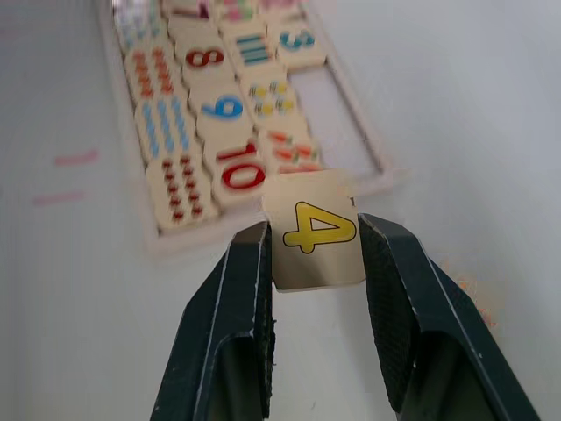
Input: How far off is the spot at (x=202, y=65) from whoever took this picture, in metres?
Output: 0.193
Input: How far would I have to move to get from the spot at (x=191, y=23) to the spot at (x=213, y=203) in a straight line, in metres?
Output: 0.120
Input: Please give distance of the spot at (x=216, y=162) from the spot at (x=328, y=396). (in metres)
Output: 0.117
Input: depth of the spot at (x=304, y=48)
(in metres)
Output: 0.205
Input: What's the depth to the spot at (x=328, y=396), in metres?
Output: 0.138
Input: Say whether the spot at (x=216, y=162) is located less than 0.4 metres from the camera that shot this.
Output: yes
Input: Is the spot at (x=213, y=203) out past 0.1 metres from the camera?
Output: yes
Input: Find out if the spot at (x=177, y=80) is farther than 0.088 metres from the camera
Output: yes
